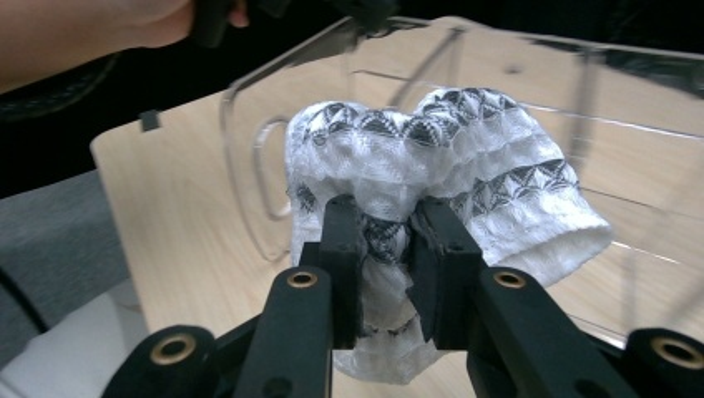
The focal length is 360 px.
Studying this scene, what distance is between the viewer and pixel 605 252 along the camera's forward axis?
27.1 centimetres

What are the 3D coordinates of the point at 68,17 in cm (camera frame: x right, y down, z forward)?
(-16.6, -10.7, 21.1)

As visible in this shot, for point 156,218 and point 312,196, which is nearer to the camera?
point 312,196

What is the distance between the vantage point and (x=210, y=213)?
1.057ft

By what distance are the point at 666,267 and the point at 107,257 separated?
4.269 ft

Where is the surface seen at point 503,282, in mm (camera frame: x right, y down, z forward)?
(29, 16, 69)

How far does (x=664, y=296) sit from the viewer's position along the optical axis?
0.802 ft

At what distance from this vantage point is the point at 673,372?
0.170 ft

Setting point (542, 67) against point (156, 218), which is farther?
point (542, 67)

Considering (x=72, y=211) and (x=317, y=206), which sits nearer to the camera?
(x=317, y=206)

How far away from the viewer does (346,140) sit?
0.103 metres

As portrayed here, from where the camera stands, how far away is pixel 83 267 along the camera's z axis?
3.547 feet

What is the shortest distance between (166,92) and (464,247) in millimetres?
1167

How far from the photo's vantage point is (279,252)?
0.939 ft

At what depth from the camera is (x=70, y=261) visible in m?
1.099

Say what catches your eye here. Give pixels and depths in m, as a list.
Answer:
- bunched patterned sock [430,166]: 0.101 m

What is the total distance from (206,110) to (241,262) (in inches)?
9.98

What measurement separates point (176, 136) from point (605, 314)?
0.434 m
